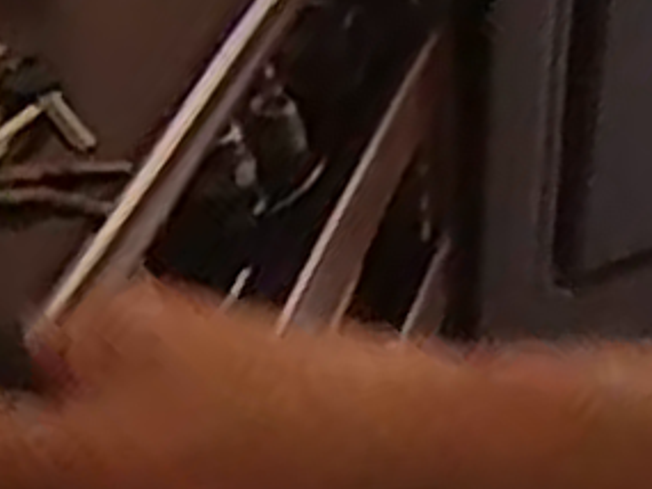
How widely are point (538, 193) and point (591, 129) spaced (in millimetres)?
66

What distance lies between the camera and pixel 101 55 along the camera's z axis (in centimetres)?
108.3

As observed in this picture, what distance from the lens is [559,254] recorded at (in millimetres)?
1349

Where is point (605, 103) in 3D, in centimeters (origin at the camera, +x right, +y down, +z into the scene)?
(22.2, -11.1, 130.1)

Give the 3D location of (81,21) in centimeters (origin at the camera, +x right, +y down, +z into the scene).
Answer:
(-16.1, -14.6, 107.3)

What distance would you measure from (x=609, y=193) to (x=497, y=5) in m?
0.250

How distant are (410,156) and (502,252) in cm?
16.1

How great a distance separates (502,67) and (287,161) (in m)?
0.265

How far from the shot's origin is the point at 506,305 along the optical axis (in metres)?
1.334

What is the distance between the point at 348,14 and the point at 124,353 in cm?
72.9

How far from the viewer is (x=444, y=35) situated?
113.8 centimetres

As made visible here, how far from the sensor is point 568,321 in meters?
1.369

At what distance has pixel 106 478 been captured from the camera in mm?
351

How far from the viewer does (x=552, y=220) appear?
1320 mm

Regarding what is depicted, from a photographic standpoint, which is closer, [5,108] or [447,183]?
[5,108]

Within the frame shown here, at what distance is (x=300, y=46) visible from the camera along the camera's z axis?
1.070 meters

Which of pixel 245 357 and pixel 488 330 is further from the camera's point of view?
pixel 488 330

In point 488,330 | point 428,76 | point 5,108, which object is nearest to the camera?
point 5,108

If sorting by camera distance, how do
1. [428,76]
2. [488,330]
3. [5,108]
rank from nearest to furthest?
[5,108], [428,76], [488,330]

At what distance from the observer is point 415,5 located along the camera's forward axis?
1.105m

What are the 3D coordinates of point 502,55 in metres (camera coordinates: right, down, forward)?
(0.127, -0.136, 1.182)

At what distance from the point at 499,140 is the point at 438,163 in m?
0.062
